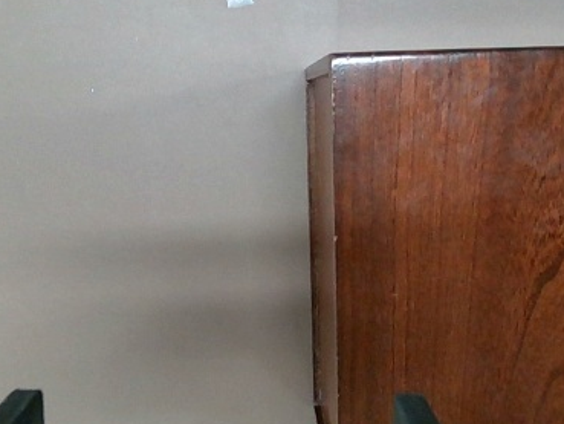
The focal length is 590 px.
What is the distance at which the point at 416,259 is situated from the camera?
374 mm

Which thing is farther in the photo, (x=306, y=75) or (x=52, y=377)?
(x=52, y=377)

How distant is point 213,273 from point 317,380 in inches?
5.89

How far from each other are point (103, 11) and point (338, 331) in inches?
14.27

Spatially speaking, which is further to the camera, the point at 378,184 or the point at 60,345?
the point at 60,345

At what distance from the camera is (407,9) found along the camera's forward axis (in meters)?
0.547

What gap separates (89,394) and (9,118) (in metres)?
0.286

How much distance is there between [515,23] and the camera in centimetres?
55.4

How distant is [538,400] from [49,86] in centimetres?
47.7

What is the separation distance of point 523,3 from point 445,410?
1.241ft

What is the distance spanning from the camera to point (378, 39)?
1.807 ft

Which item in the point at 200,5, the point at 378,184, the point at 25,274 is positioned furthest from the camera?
the point at 25,274

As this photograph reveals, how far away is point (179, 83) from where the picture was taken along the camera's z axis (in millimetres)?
549

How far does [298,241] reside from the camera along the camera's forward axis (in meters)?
0.584

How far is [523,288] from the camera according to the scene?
0.381 m

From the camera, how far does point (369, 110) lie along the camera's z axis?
355 mm

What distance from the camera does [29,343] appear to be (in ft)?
1.938

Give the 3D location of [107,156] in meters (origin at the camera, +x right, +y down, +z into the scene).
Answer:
(-0.167, -0.053, 0.559)

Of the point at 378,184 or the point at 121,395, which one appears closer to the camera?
the point at 378,184

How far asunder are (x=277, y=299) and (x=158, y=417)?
6.89 inches

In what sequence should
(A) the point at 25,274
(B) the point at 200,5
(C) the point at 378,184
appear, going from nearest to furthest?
(C) the point at 378,184
(B) the point at 200,5
(A) the point at 25,274

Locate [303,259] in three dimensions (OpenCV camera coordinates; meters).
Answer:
(0.020, 0.046, 0.588)

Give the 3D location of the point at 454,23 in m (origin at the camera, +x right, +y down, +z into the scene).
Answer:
(0.161, -0.176, 0.552)
